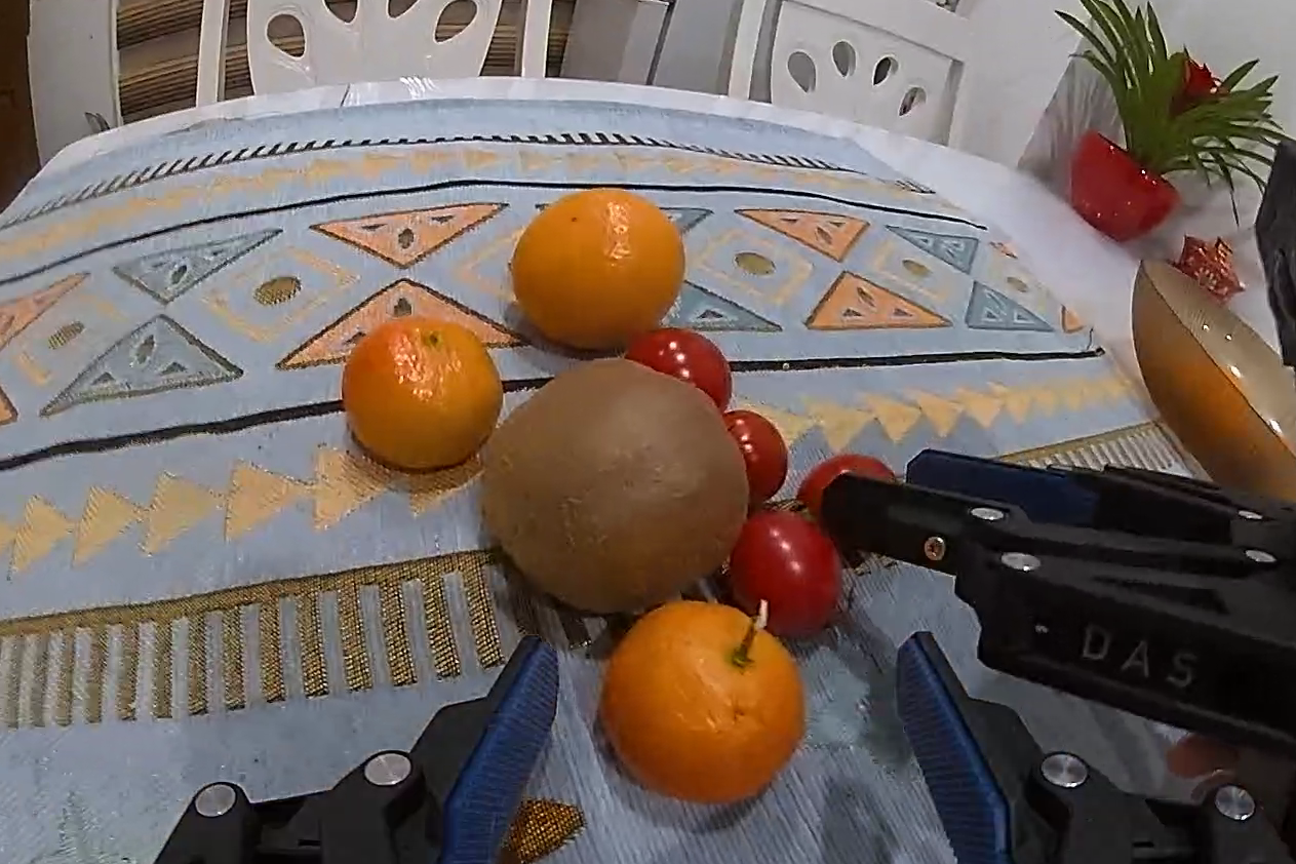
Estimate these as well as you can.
Seen from the wrist camera, is moving the red potted plant seen at 1186,119 toward the large orange seen at 599,258 a move to the right or to the left?
=> left
Which way along the image's horizontal axis does the brown kiwi seen at 617,499 need to go to meet the red potted plant seen at 1186,119? Reply with left or right.
=> right
Hey, can you tell me if the brown kiwi seen at 617,499 is wider than 3 cm?
=> yep
Which way in the image, up or down, should the robot move the large orange seen at 599,258 to put it at the brown kiwi seen at 617,499?
=> down
Hey, can you tell me whether the red potted plant seen at 1186,119 is closer to the camera or farther from it than the large orange seen at 599,258?
=> farther
Given the red potted plant seen at 1186,119, is the large orange seen at 599,258 down or up from it in the picture?
=> down
Looking at the brown kiwi seen at 617,499, would the red potted plant seen at 1186,119 have to come closer to the camera or go farther from it to end up there?
=> closer
